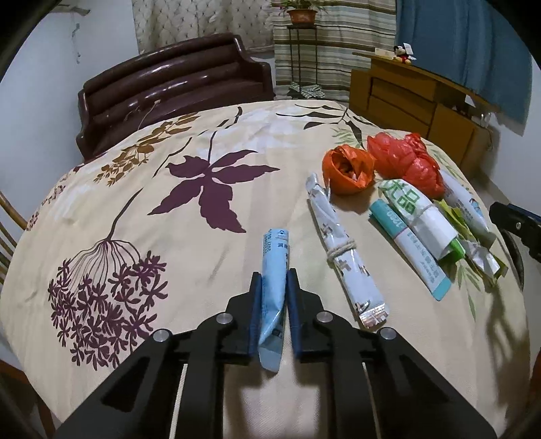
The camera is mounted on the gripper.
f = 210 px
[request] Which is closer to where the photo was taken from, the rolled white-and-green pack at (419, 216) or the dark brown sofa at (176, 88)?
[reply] The rolled white-and-green pack.
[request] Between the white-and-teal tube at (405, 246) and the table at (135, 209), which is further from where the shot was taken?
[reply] The table.
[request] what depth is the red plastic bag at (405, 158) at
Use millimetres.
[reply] Approximately 152 mm.
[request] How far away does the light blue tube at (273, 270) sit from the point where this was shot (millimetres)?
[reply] Approximately 116 mm.
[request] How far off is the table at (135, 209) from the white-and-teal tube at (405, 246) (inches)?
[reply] Approximately 9.6 in.
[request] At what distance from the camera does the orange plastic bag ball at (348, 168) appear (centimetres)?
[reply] Approximately 15.6 cm.
